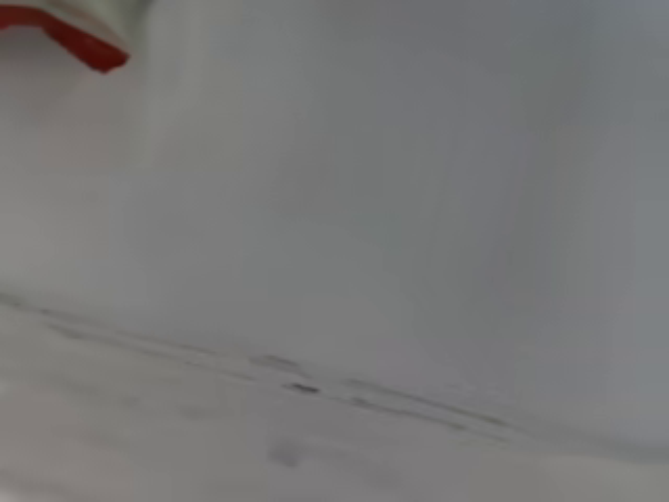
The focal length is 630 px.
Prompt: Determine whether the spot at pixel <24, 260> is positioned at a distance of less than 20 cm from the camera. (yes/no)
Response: no

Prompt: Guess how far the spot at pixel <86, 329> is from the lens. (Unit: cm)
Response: 26.0

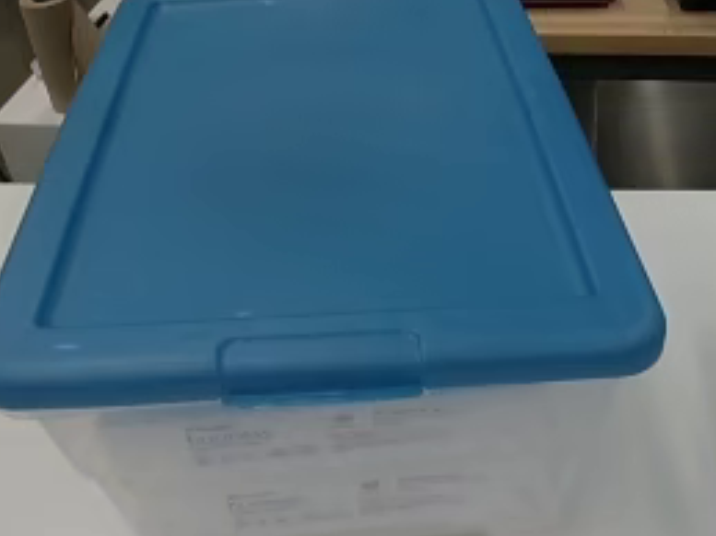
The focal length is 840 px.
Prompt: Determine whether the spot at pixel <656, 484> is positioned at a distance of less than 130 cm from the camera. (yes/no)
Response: yes

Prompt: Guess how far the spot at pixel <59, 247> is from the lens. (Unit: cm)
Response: 39.9

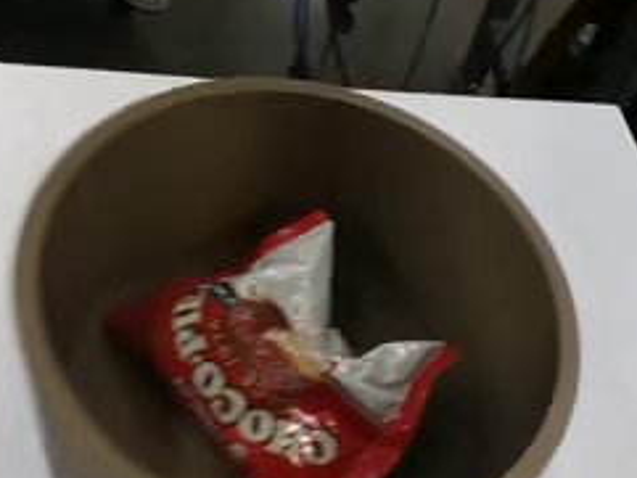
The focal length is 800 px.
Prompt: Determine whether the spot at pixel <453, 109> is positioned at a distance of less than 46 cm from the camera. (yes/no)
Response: no

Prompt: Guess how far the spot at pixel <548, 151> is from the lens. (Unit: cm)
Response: 59.2

